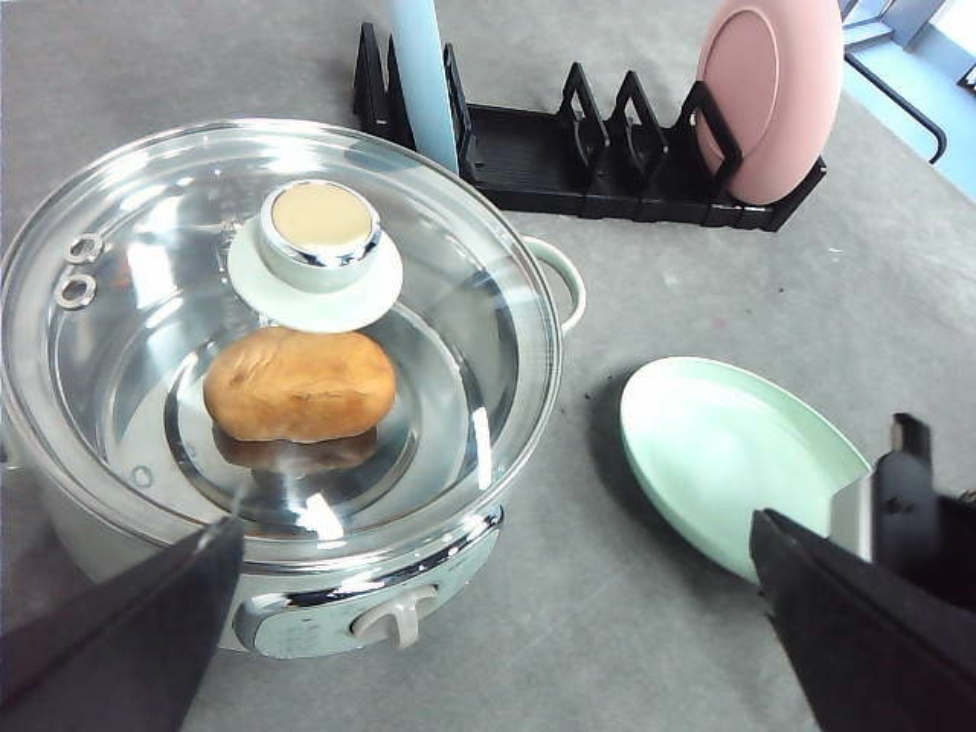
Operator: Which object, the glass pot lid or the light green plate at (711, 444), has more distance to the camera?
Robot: It would be the light green plate.
